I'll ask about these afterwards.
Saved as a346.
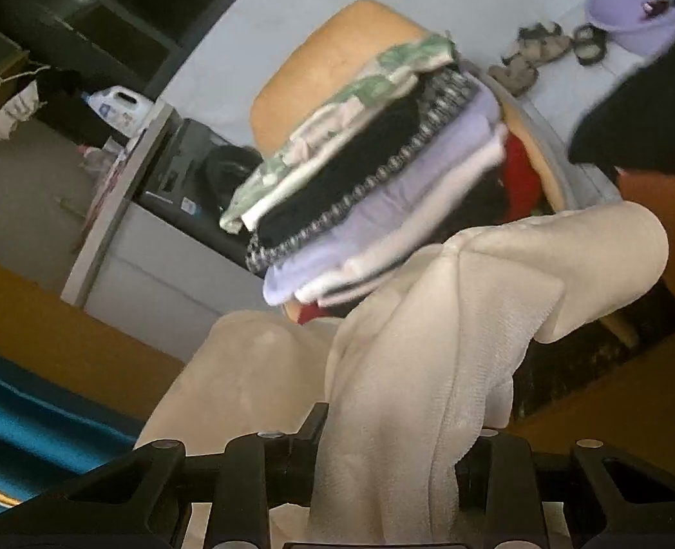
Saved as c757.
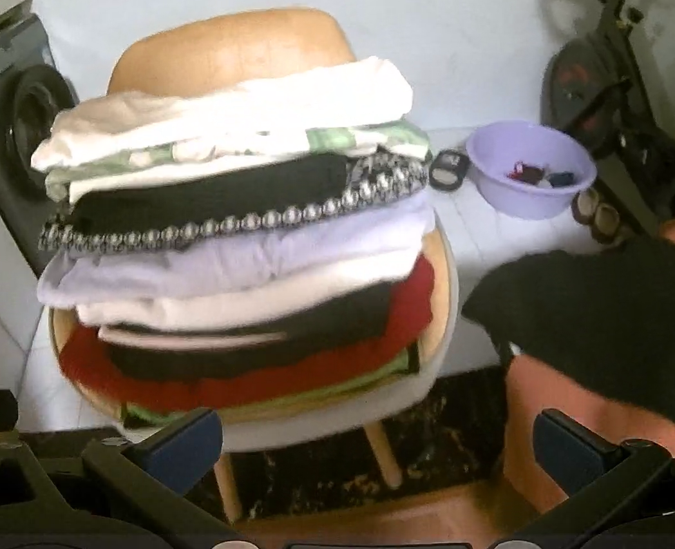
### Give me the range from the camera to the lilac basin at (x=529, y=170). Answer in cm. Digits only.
167.1

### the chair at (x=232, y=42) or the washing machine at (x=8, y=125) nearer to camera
chair

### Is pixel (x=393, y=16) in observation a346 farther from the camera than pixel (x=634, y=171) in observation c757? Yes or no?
no

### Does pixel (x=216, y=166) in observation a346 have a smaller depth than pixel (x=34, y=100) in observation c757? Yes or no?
no

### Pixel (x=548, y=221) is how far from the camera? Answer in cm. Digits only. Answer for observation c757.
154.5

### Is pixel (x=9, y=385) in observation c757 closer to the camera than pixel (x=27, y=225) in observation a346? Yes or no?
yes

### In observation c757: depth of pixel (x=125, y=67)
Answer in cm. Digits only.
67.7

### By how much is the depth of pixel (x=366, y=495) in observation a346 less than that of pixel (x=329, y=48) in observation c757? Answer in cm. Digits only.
61.0

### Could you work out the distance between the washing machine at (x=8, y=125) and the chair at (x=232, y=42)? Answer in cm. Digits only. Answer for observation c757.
91.7

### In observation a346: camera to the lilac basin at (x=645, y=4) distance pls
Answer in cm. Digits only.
126.5

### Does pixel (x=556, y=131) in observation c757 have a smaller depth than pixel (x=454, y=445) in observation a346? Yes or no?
no

